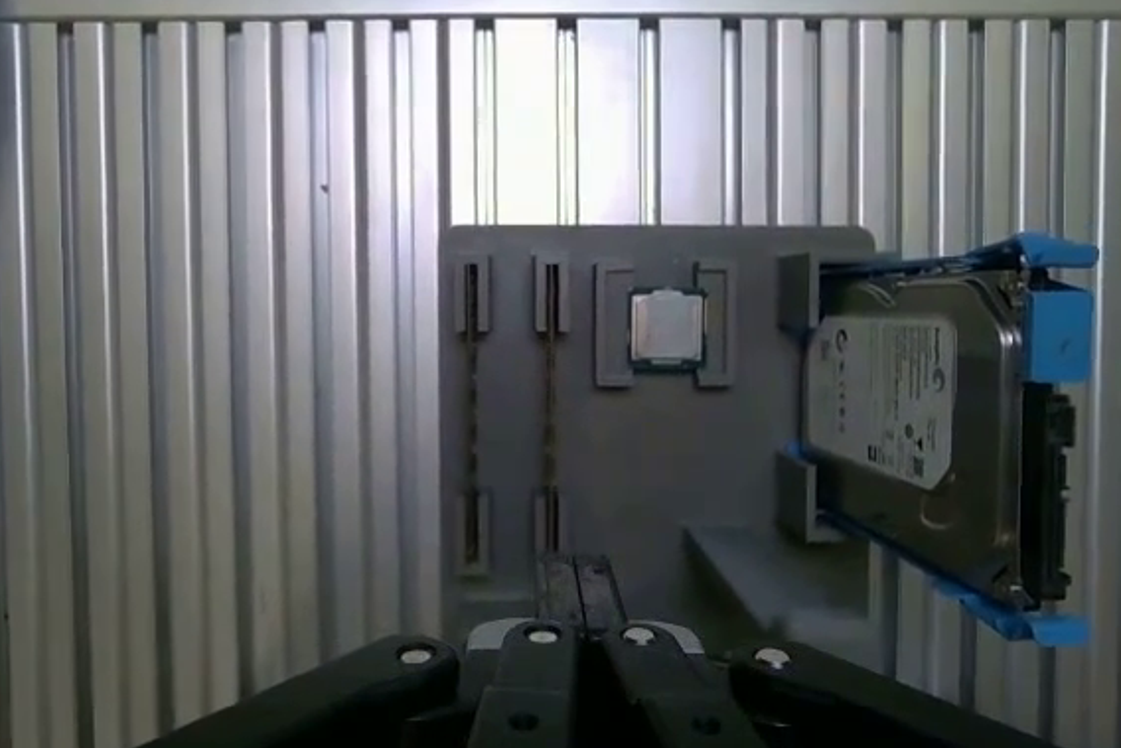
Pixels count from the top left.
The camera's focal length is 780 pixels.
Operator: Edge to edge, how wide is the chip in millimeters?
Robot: about 32 mm
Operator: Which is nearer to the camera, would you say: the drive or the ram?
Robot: the drive
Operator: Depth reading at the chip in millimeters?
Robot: about 357 mm
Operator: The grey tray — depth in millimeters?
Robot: about 370 mm
